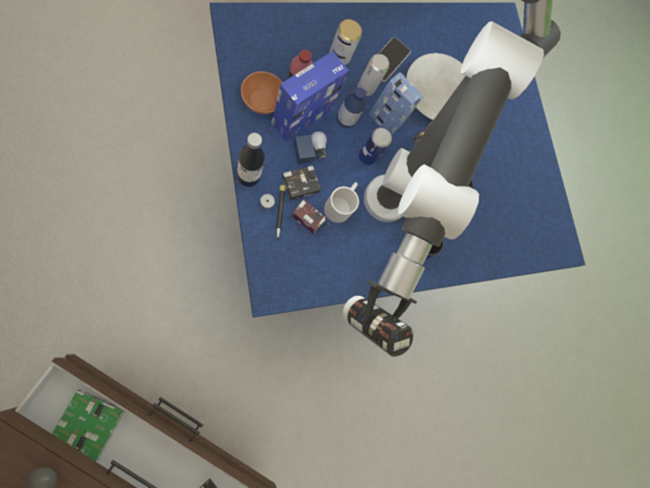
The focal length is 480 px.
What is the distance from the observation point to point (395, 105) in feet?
4.18

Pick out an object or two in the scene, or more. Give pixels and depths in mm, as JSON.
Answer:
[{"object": "bottle", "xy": [251, 161], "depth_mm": 1120}, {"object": "bulb", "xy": [319, 145], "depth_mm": 1298}, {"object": "marker", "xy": [280, 210], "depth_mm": 1261}, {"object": "can", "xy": [346, 40], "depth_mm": 1293}]

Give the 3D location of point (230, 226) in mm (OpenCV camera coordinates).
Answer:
(-368, -68, 1875)

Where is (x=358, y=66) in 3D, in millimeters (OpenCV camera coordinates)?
(99, -522, 1419)

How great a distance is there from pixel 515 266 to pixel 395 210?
39.8 cm

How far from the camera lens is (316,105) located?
1.23 metres

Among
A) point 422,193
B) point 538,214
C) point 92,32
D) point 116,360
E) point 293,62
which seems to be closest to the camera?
point 422,193

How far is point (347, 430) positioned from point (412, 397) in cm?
28.7

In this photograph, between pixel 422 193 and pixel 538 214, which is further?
pixel 538 214

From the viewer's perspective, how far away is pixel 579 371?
205.8 cm

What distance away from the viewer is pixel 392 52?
1444 mm

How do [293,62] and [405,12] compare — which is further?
[405,12]

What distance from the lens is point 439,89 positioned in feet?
4.78

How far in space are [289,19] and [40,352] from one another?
136.3cm

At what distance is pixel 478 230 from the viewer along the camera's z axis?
138.6cm

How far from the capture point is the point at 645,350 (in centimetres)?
214.7

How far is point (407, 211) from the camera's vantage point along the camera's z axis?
0.84 meters

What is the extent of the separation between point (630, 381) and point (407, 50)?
172.2 centimetres
